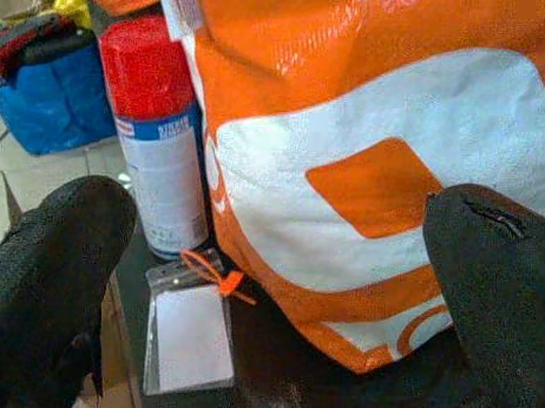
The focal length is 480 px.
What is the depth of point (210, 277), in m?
0.399
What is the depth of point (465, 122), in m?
0.229
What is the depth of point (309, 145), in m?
0.232
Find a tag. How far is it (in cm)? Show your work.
Location: (191, 335)
Opposite edges: (148, 329), (229, 329)
Span in the image = 229 - 148 = 81 px
Actual span: about 6.4 cm
Depth = focal length * actual span / span in the image = 480 * 6.4 / 81 = 37.9 cm
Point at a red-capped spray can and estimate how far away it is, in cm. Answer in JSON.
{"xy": [157, 142], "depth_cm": 33.8}
